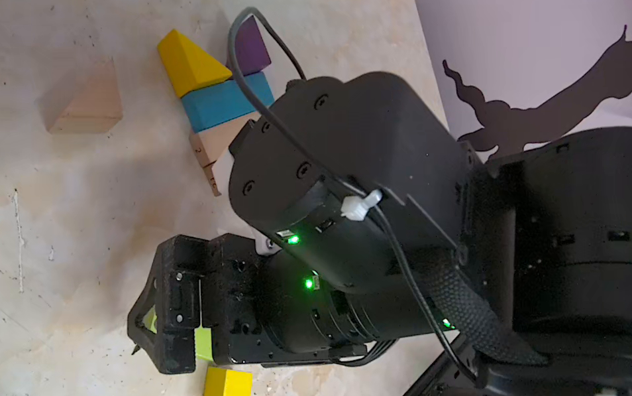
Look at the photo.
Input: Do you think the surface at (x=50, y=300) or the surface at (x=177, y=218) is closer to the camera? Answer in a sentence.
Output: When the surface at (x=50, y=300) and the surface at (x=177, y=218) are compared by distance to the camera, the closer is the surface at (x=50, y=300).
Input: Depth-wise, which is further back, the surface at (x=360, y=179) or the surface at (x=123, y=44)? Answer in a sentence.
Output: Comparing how far the surface at (x=360, y=179) and the surface at (x=123, y=44) are from the camera, the farther is the surface at (x=123, y=44).
Input: Need depth of the surface at (x=209, y=20) from the camera. Answer in a sentence.
Output: The surface at (x=209, y=20) lies at roughly 15.8 inches from the camera.
